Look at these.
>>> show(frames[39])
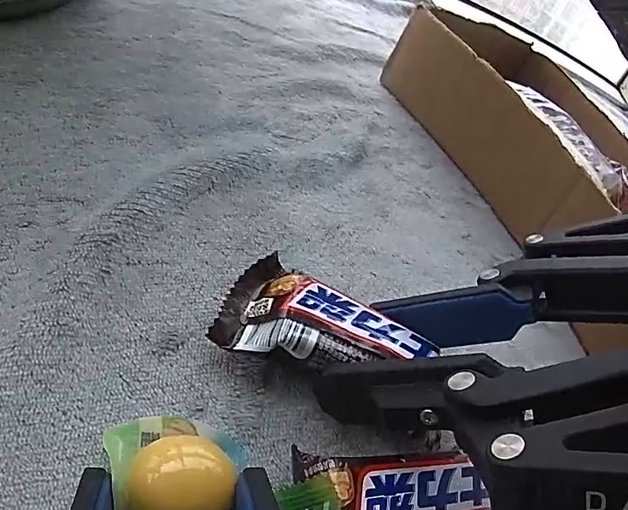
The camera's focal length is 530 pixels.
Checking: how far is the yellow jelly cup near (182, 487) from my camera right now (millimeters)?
About 107 millimeters
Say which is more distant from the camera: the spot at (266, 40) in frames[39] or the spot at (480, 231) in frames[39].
The spot at (266, 40) in frames[39]
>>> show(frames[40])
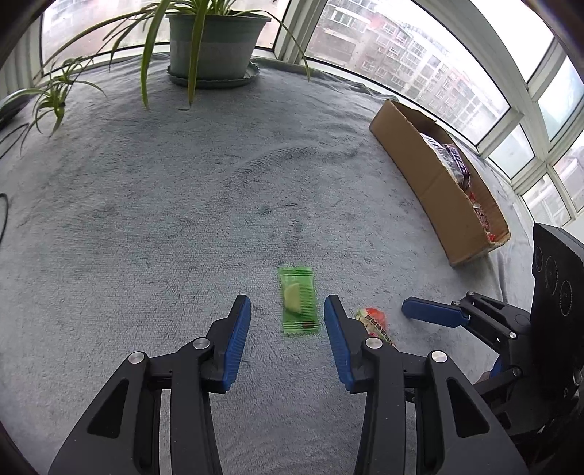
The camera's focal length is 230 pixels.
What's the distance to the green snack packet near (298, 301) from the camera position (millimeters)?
About 144 millimeters
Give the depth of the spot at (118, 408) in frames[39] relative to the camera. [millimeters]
About 130 millimeters
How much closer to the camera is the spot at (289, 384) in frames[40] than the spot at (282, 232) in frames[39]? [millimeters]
84 millimeters
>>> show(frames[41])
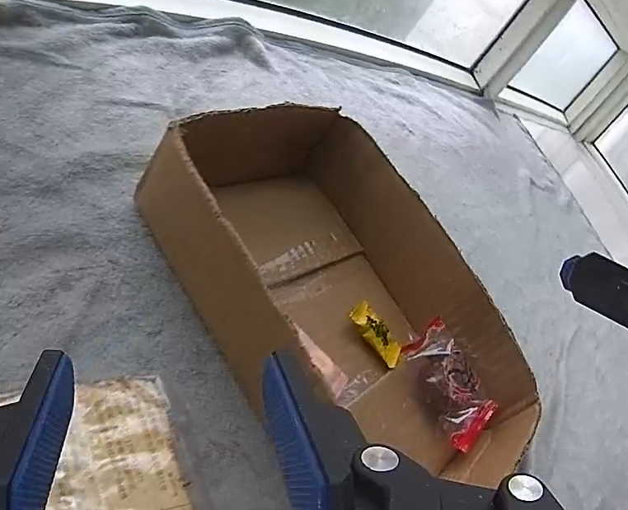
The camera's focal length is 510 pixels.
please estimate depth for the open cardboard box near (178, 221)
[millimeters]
About 254 millimeters
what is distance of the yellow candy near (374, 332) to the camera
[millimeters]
About 324 millimeters
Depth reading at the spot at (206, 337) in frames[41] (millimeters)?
About 264 millimeters
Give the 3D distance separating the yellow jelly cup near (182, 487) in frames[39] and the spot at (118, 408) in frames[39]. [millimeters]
About 34 millimeters
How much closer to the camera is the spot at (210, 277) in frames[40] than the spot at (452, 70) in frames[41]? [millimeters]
701 millimeters
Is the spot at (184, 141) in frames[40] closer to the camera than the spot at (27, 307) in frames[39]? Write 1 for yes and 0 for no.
0
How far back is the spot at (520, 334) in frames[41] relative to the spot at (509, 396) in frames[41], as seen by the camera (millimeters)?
About 143 millimeters
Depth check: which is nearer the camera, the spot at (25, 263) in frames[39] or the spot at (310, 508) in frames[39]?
The spot at (310, 508) in frames[39]
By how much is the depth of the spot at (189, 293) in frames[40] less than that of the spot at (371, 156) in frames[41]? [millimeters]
238 millimeters
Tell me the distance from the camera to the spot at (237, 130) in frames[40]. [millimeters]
About 215 millimeters
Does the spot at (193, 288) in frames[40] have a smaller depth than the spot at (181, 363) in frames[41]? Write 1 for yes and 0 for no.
1
